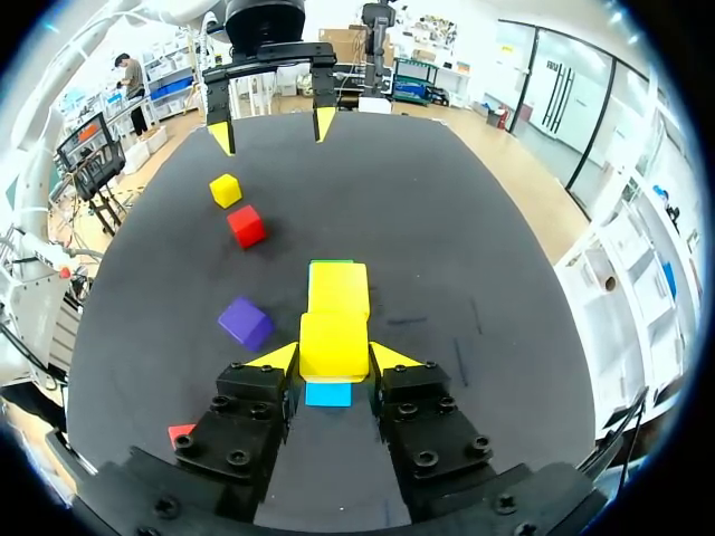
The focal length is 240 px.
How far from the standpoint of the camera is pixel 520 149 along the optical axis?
2574mm

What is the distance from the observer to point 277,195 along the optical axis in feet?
0.980

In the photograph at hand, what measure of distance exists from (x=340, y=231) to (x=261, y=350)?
0.494 feet

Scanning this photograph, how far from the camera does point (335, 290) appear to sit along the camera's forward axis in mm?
119

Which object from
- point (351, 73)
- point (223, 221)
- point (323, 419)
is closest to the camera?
point (323, 419)

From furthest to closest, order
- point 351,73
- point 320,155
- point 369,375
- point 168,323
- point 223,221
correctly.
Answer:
point 351,73, point 320,155, point 223,221, point 168,323, point 369,375

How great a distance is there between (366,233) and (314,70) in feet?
0.620

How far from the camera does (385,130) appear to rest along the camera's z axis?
0.448 m

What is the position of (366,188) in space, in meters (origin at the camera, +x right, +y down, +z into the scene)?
(0.034, -0.100, 0.315)

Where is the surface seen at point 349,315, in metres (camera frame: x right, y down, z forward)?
(0.003, 0.026, 0.111)

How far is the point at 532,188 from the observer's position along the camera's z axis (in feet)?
6.157

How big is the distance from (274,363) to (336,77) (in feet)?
12.370

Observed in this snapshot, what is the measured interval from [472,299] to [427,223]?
11.0 cm

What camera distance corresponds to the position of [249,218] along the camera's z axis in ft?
0.758

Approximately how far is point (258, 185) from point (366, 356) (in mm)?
293

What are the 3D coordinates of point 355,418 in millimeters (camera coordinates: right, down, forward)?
(10, 121, 152)

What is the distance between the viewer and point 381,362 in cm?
8.6

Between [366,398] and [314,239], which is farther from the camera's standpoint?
[314,239]

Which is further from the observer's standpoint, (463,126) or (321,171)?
(463,126)

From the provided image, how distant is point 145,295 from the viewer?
7.83 inches

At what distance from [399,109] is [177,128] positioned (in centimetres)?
330.0

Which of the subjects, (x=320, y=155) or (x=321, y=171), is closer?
(x=321, y=171)

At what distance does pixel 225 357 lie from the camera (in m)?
0.173
